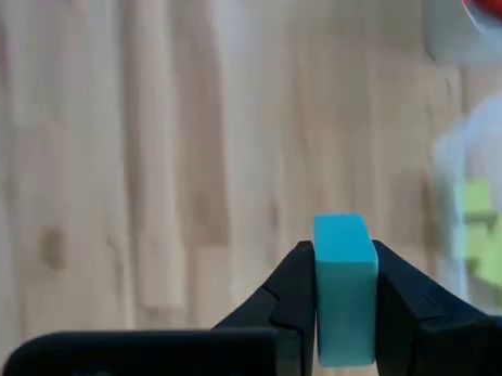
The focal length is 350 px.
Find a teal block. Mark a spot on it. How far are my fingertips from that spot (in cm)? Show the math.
Where the fingertips would meet: pixel (338, 254), depth ≈ 10.9 cm
Teal block: pixel (343, 284), depth ≈ 8.3 cm
Forward = object depth − fingertip depth = 8.3 − 10.9 = -2.6 cm
Right of the fingertips ≈ -0.1 cm
Down from the fingertips ≈ 0.2 cm
Straight-line distance = √(forward² + right² + down²) = √((-2.6)² + (-0.1)² + 0.2²) = 2.6 cm
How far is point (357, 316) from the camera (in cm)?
8.4
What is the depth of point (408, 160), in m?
0.33
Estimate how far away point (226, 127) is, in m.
0.31
